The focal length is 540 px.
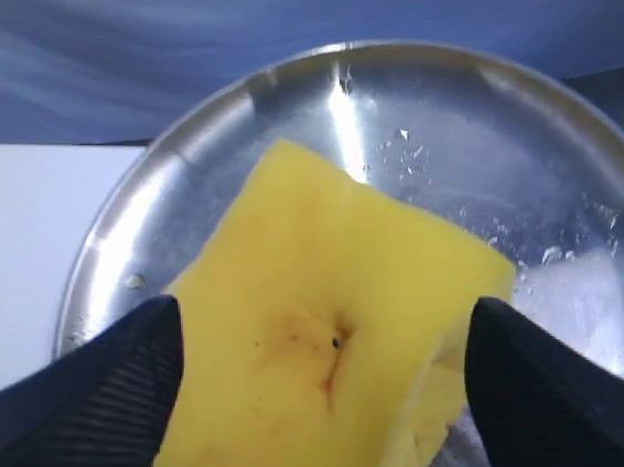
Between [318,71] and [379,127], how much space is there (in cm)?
5.1

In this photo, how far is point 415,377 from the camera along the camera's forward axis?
0.519ft

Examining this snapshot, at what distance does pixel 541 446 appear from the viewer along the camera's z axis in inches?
2.85

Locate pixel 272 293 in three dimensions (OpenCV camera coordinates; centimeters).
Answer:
(-1.3, 2.0, 17.8)

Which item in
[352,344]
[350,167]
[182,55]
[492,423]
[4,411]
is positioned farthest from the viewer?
[182,55]

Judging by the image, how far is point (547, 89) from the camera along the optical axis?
0.250m

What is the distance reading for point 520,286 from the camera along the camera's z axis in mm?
225

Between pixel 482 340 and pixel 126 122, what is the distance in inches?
45.70

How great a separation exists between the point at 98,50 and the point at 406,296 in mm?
974

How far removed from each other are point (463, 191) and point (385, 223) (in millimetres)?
85

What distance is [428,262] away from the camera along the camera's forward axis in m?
0.169

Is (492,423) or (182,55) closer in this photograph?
(492,423)

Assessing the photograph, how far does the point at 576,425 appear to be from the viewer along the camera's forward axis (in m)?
0.069

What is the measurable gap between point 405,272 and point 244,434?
68mm

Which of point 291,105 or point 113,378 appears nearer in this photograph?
point 113,378

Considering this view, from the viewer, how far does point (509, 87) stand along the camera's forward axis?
0.257 m

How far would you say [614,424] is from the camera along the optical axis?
0.225ft

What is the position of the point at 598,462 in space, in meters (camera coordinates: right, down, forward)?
(0.031, 0.025, 0.061)

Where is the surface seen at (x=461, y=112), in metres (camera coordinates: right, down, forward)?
(0.073, -0.059, 0.263)

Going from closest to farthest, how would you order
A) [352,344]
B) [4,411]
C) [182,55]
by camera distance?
[4,411], [352,344], [182,55]

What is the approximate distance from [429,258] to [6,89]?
118.4 cm

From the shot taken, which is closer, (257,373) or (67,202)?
(257,373)

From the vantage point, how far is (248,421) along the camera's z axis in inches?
6.48
